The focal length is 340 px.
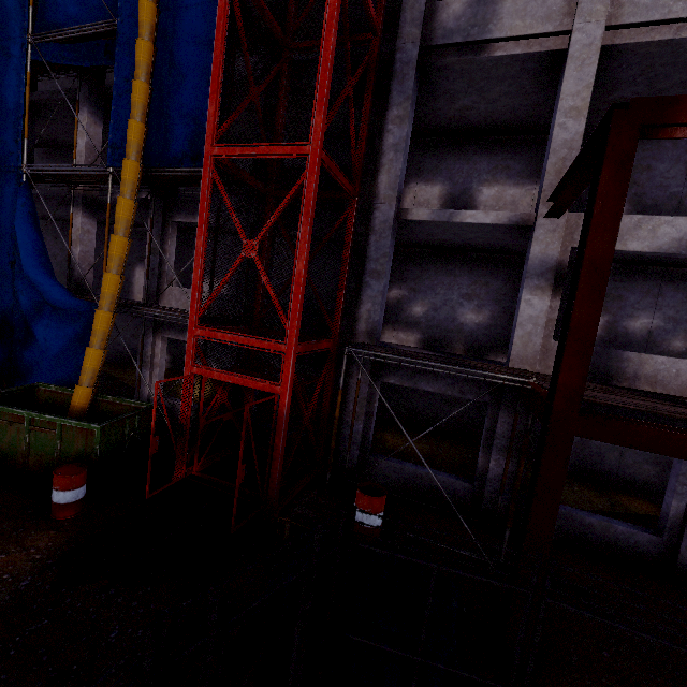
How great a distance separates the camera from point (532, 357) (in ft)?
27.0

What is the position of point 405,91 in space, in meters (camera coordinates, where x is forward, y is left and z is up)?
(8.88, -1.59, 6.50)

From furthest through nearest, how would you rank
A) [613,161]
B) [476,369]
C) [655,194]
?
1. [655,194]
2. [476,369]
3. [613,161]

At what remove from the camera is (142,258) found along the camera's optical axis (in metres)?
17.6

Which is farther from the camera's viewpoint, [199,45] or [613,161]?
[199,45]

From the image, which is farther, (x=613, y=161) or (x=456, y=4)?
(x=456, y=4)

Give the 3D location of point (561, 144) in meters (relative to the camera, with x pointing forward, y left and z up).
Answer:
(7.80, -4.96, 4.52)

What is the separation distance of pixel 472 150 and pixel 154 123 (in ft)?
33.5

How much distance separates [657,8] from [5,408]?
1652 cm

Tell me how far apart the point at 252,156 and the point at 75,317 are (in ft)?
25.8

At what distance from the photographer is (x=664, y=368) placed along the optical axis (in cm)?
752

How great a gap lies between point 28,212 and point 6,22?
624 cm

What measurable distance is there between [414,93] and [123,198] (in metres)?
8.11

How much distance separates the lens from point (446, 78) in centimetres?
947

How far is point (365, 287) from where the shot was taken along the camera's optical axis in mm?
9492

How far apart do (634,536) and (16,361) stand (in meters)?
18.8

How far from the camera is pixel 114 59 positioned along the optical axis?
35.0 feet

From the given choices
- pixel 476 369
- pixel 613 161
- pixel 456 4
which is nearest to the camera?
pixel 613 161

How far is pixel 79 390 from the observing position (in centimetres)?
872

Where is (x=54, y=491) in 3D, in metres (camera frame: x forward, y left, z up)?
(6.80, 5.73, -2.92)

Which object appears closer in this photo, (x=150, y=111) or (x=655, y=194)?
(x=150, y=111)

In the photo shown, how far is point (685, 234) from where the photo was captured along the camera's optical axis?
728 cm

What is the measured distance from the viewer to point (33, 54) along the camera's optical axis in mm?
11125
